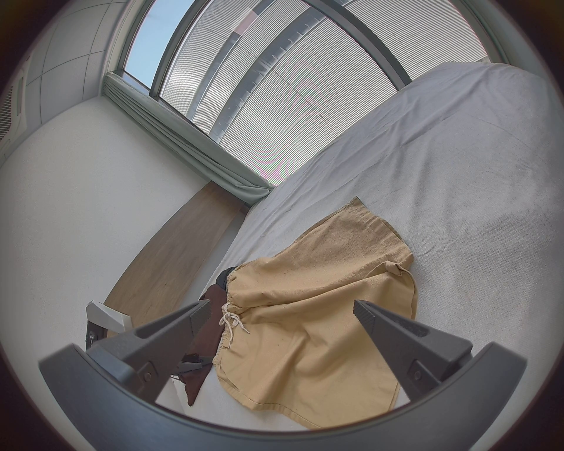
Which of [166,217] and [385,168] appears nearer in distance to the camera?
[385,168]

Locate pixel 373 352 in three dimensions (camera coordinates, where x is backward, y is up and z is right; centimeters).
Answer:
(-12.2, -14.3, 10.4)

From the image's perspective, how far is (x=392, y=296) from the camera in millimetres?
121

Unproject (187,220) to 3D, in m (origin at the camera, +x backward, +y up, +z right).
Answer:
(-1.045, 0.042, -0.711)

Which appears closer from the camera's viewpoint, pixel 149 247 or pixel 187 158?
pixel 149 247

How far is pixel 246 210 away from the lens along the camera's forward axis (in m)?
1.481

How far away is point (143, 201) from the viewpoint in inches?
34.79

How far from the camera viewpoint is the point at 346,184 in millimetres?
417

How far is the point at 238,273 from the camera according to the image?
0.456 m

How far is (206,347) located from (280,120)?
1.346m

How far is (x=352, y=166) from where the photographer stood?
45.8 centimetres

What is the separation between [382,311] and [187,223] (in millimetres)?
1232

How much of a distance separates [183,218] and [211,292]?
2.414ft

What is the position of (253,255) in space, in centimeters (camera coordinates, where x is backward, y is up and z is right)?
(-61.3, -12.2, -11.5)

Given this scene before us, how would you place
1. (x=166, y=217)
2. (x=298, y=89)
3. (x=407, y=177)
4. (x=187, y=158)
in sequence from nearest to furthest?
1. (x=407, y=177)
2. (x=298, y=89)
3. (x=166, y=217)
4. (x=187, y=158)

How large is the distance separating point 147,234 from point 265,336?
1058 millimetres

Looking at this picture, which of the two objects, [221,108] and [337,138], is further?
[221,108]

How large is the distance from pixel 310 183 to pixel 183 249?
914mm

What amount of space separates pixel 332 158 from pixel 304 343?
0.706 meters

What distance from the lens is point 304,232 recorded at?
1.349 ft

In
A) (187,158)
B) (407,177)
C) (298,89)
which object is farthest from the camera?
(187,158)

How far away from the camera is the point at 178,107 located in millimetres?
1024

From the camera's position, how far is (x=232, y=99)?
944mm
